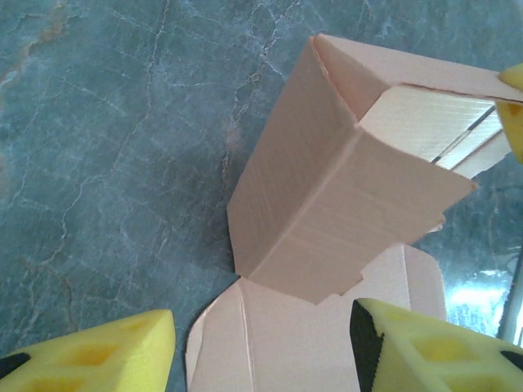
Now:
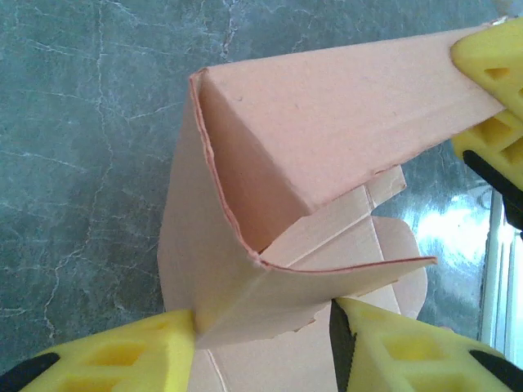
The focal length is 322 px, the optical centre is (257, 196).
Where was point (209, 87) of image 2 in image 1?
moved
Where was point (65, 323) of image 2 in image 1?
[76, 231]
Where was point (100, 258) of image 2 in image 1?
[118, 187]
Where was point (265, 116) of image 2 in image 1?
moved
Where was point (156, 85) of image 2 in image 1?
[199, 65]
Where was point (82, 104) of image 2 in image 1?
[136, 63]
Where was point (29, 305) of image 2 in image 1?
[53, 205]
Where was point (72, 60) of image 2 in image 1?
[137, 29]
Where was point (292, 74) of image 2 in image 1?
moved
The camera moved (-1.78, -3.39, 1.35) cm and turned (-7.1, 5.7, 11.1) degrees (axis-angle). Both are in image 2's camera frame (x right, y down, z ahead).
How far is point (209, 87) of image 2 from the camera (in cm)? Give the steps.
Same point in image 1: it moved, so can't triangulate
Depth by eye ≈ 6.7 cm
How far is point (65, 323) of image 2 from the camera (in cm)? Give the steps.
Same point in image 1: (76, 231)
Lens distortion: small
Corrected for the turn = (76, 231) rotated by (7.1, -5.7, -11.1) degrees = (41, 231)
Parallax in y = 231 - 323 = -92 px
Pixels from centre = 231 - 196 = 35 px
Depth = (focal length · move down - pixels from centre · move ahead) / parallax = (322 · (-3.39) - 35 · 1.35) / (-92) = (-1091.58 - 47.25) / (-92) = -1138.83 / (-92) = 12.4 cm
